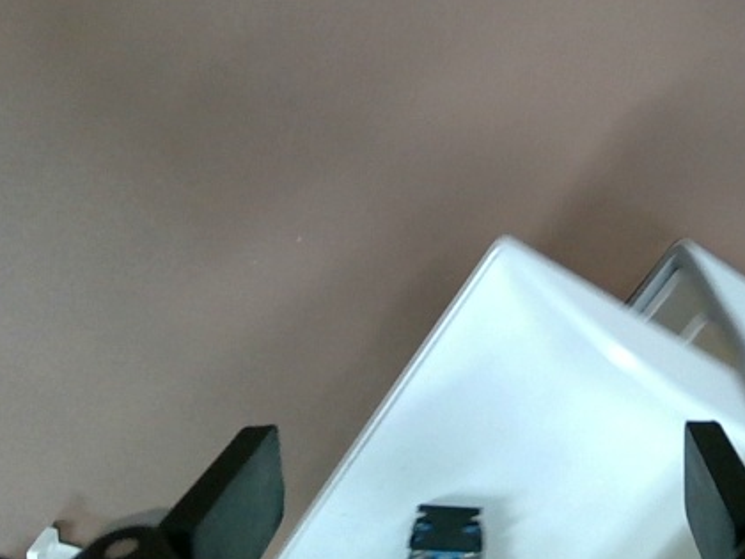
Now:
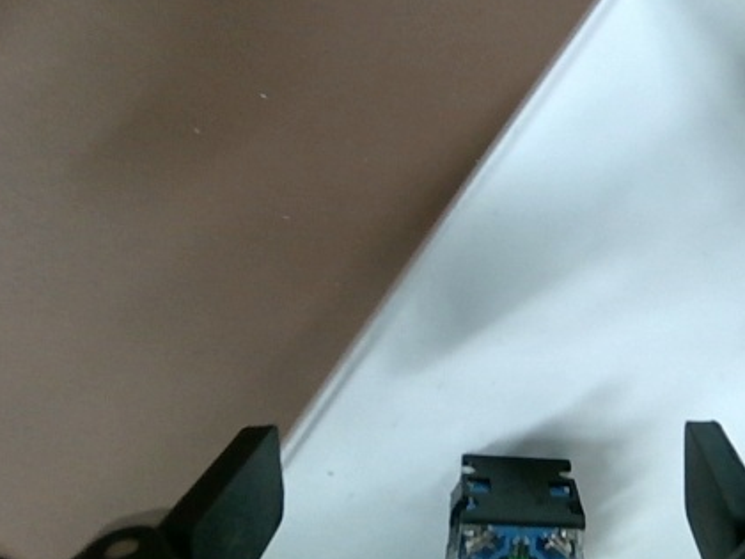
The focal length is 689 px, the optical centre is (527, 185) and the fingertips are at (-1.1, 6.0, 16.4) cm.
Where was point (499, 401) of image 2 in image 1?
[437, 476]
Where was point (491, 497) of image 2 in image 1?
[431, 532]
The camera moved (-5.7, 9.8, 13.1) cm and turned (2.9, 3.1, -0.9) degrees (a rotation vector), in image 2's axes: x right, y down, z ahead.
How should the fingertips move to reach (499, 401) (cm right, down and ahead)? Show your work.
Same point in image 1: (437, 476)
Lens distortion: small
Without the rotation = (437, 476) rotated by (-2.9, -3.1, 0.9) degrees = (391, 519)
Disparity in y = 519 − 401 = 118 px
Pixels from centre = 519 − 185 = 334 px
Depth = (focal length × move down − pixels from centre × move ahead) ÷ disparity = (689 × 9.8 − 334 × 13.1) ÷ 118 = (6752.2 − 4375.4) ÷ 118 = 2376.8 ÷ 118 = 20.1 cm
Right of the camera = (x − centre x) × depth ÷ focal length = (499 − 527) × 20.1 ÷ 689 = -0.8 cm
Down from the camera = (y − centre y) × depth ÷ focal length = (401 − 185) × 20.1 ÷ 689 = 6.3 cm
Offset = (right, down, depth) − fingertips = (-0.8, 6.3, 20.1) − (-1.1, 6.0, 16.4) = (0.3, 0.3, 3.7) cm
Would the fingertips close on that exact spot? no
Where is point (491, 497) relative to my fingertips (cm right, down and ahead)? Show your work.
Same point in image 1: (431, 532)
Lens distortion: small
Without the rotation = (431, 532) rotated by (-2.9, -3.1, 0.9) degrees = (384, 579)
Disparity in x = 384 − 491 = -107 px
Pixels from centre = 384 − 527 = -143 px
Depth = (focal length × move right − pixels from centre × move ahead) ÷ disparity = (689 × (-5.7) − (-143) × 13.1) ÷ (-107) = (-3927.3 − (-1873.3)) ÷ (-107) = -2054 ÷ (-107) = 19.2 cm
Right of the camera = (x − centre x) × depth ÷ focal length = (491 − 527) × 19.2 ÷ 689 = -1.0 cm
Down from the camera = (y − centre y) × depth ÷ focal length = (497 − 185) × 19.2 ÷ 689 = 8.7 cm
Offset = (right, down, depth) − fingertips = (-1.0, 8.7, 19.2) − (-1.1, 6.0, 16.4) = (0.1, 2.7, 2.8) cm
Would the fingertips close on that exact spot? no
